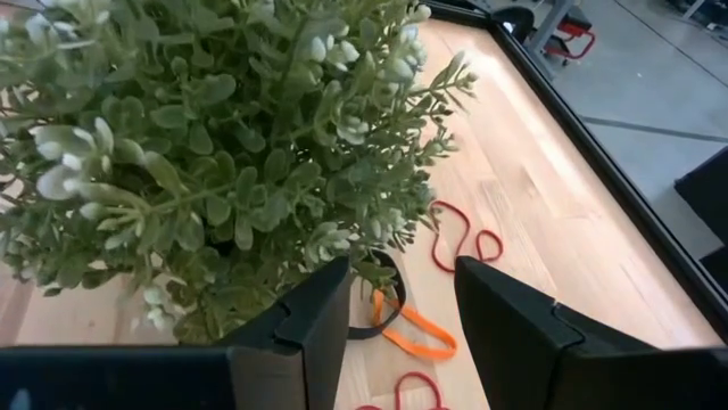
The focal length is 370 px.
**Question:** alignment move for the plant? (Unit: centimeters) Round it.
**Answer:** Left by 5 centimeters, then up by 4 centimeters

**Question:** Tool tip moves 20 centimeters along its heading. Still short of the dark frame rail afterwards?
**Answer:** Yes

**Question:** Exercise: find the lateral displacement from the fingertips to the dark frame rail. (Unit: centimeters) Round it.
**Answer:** Right by 31 centimeters

